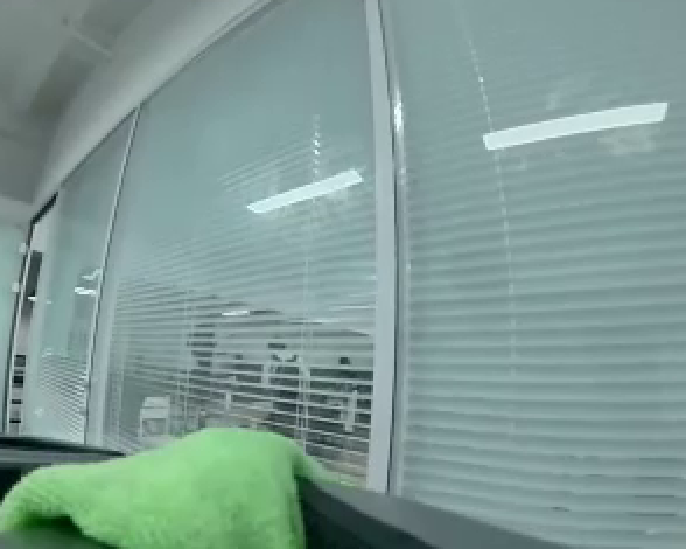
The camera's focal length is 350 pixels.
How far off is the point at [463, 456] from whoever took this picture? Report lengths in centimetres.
44.4 centimetres.
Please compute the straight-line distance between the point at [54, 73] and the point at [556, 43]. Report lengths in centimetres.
Close to 321.4 centimetres.
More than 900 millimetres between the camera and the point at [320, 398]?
No
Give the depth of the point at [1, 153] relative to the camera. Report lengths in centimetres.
The depth is 205.1 centimetres.
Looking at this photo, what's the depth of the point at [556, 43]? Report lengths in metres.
0.493 metres or so.
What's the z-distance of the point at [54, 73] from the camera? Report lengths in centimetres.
202.4 centimetres.
